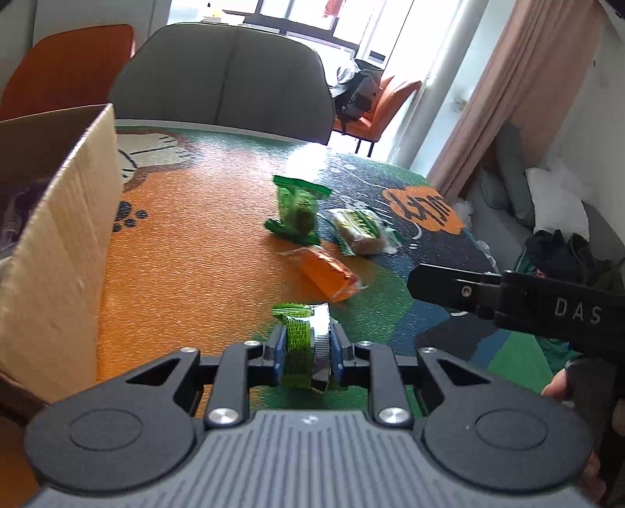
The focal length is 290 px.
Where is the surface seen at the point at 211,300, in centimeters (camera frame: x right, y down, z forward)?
(-6.8, 2.6, 19.3)

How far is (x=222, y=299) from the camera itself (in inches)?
7.74

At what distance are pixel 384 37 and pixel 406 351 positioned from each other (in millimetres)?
3173

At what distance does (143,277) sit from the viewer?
18.6cm

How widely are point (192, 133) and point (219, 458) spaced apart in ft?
1.352

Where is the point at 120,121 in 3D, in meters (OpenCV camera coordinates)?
(-0.294, -0.219, 0.341)

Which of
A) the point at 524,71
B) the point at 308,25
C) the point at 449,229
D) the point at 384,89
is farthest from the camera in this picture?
the point at 308,25

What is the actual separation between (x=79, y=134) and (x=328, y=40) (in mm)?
3137

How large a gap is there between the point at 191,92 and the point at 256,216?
0.429 metres

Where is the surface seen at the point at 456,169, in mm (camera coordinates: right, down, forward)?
(937, -599, 1634)

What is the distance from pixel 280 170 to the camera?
0.348 meters

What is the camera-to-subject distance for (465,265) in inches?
13.03

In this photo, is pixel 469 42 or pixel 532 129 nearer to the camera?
pixel 469 42

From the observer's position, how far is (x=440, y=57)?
1.308m

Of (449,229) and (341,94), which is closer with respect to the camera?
(449,229)

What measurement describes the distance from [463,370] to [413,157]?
1.934 m

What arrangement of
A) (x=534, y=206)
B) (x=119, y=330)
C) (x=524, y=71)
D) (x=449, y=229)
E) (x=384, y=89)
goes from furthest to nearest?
(x=384, y=89) > (x=534, y=206) > (x=524, y=71) > (x=449, y=229) > (x=119, y=330)

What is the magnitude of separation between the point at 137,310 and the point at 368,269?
19.8cm

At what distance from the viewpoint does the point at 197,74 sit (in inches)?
18.88

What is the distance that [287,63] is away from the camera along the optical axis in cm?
50.6

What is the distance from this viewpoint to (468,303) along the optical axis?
0.115m

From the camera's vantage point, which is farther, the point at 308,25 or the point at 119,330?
the point at 308,25

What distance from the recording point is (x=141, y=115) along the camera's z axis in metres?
0.452
